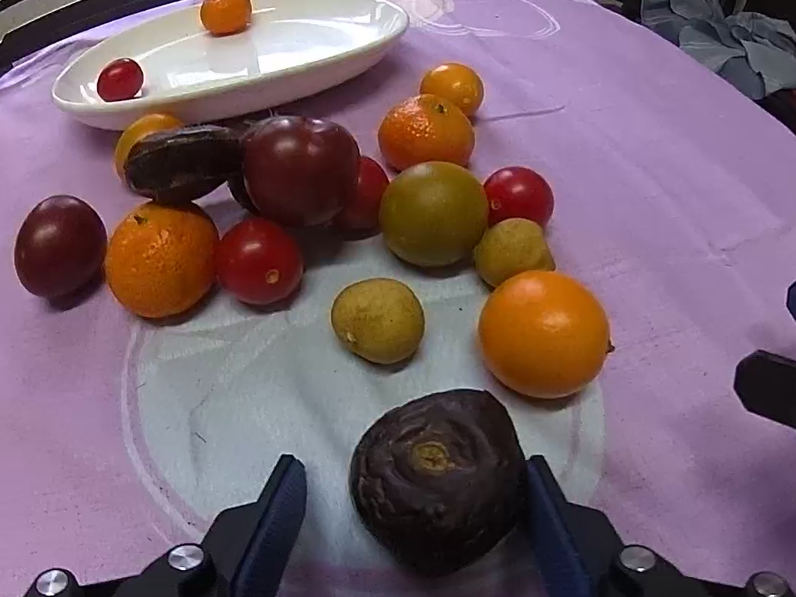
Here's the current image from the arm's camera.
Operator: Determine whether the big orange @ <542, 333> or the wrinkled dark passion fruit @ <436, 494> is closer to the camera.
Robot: wrinkled dark passion fruit
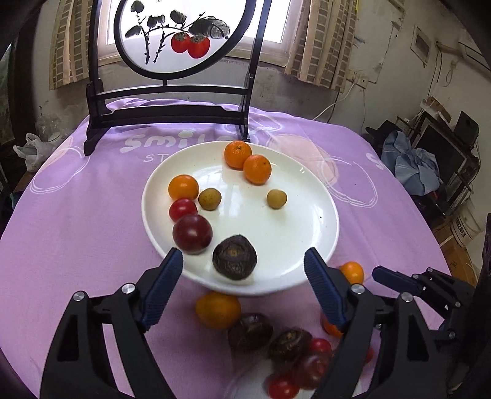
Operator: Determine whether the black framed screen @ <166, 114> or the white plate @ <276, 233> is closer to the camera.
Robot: white plate
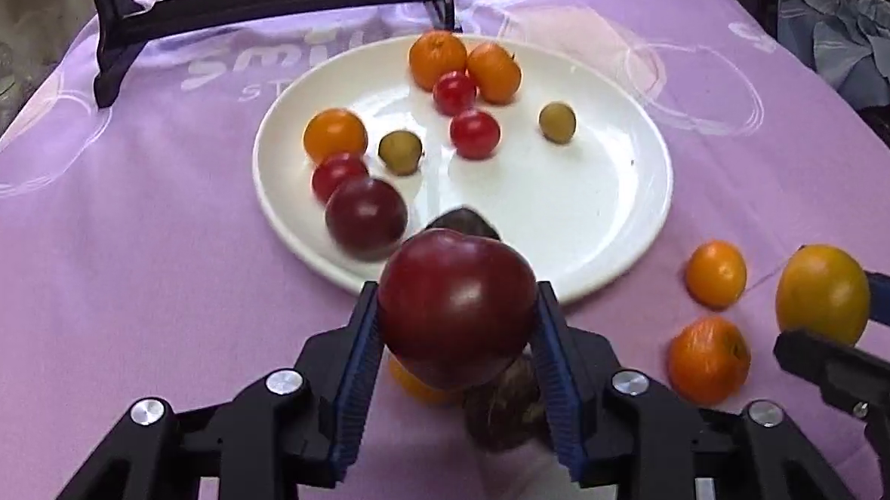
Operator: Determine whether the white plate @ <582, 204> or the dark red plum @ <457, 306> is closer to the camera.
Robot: dark red plum
